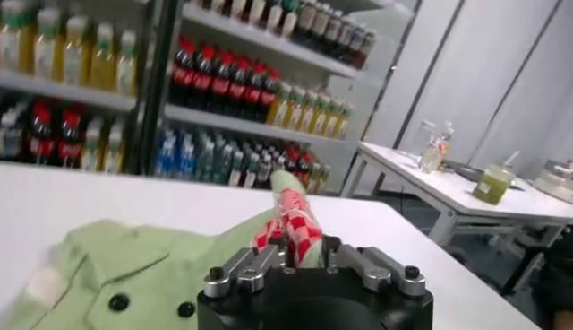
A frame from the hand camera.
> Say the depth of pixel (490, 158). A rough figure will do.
3.3 metres or so.
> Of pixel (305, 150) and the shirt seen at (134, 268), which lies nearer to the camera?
Looks like the shirt seen at (134, 268).
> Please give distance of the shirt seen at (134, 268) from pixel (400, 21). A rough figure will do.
About 1.4 metres, straight-line.
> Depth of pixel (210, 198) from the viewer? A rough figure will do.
It's roughly 0.5 metres from the lens.
